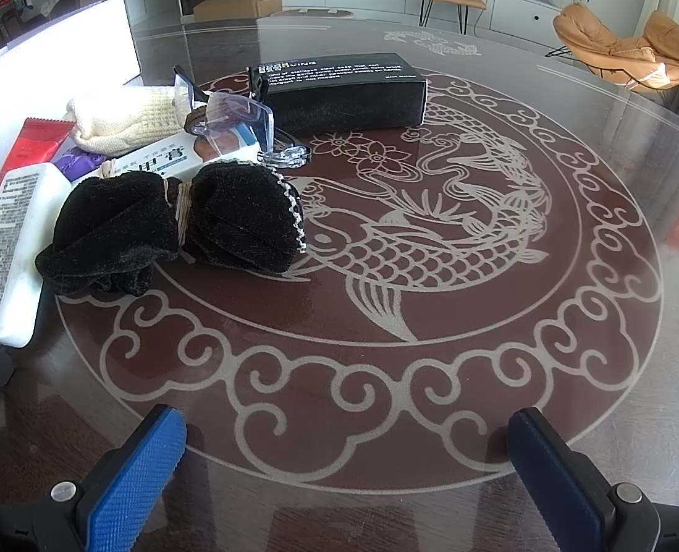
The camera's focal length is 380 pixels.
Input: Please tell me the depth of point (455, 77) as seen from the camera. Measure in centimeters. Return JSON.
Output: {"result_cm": 28.9}
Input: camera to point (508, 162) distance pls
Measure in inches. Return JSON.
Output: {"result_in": 8.0}
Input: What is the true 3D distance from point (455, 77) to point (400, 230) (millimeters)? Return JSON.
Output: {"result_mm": 212}
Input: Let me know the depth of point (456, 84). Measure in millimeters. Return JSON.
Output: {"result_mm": 279}
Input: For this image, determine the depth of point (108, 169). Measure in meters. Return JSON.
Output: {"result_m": 0.159}
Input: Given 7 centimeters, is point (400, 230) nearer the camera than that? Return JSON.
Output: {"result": false}
